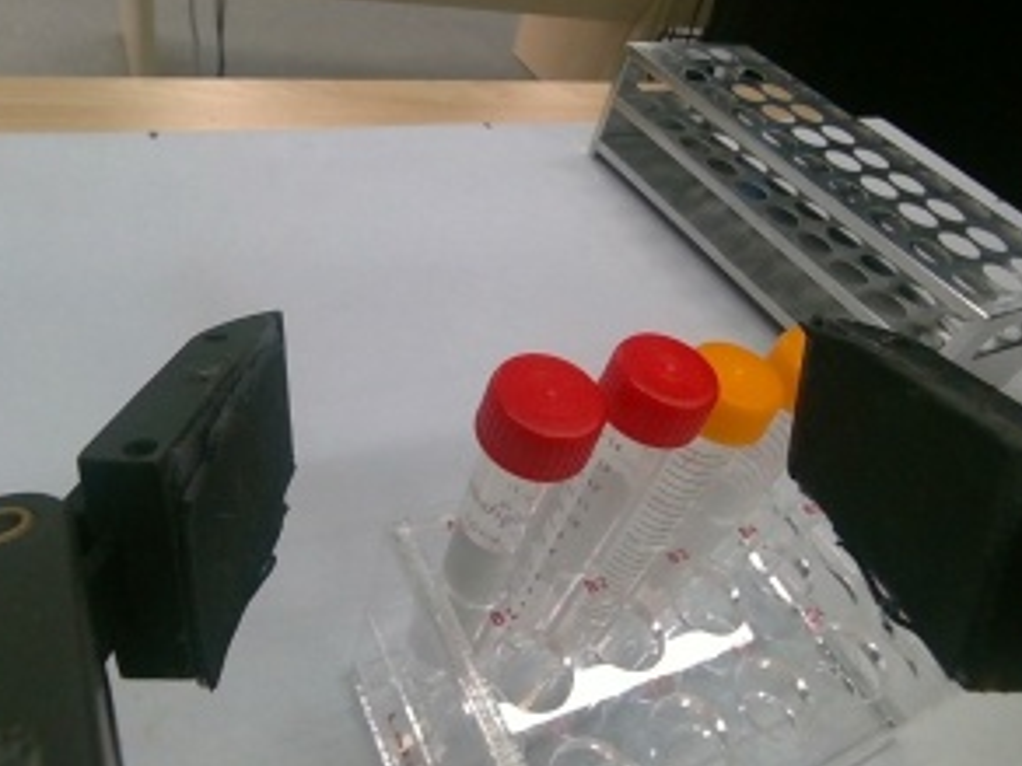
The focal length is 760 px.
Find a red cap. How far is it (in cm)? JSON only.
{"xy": [540, 414], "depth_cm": 12.5}
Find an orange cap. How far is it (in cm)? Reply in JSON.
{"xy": [750, 396], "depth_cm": 15.0}
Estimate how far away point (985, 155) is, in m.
1.161
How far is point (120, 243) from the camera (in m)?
0.325
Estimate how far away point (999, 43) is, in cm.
112.3
